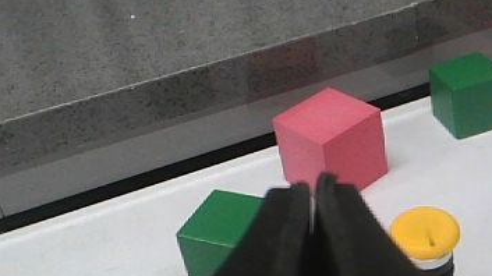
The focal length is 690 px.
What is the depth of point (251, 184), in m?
0.555
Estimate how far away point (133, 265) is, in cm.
49.1
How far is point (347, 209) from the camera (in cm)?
10.1
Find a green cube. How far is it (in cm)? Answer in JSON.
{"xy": [469, 88], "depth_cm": 54.1}
